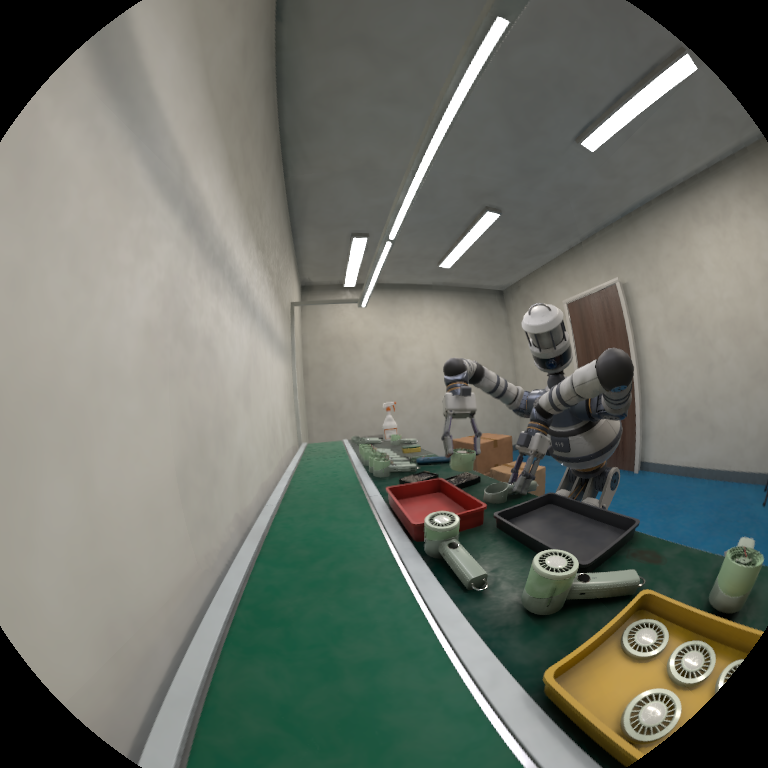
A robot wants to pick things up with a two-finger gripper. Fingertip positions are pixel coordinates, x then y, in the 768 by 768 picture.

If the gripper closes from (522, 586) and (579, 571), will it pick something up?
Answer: Yes

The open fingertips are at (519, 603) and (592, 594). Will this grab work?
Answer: No

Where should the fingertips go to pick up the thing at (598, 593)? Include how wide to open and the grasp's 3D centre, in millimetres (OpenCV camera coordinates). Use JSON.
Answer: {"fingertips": [[522, 582], [585, 570]], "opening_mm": 89, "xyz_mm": [215, 243, 236]}

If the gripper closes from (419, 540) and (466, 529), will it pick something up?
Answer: Yes

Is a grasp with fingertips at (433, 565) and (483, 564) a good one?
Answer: Yes

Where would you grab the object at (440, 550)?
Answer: [[420, 542], [466, 530]]

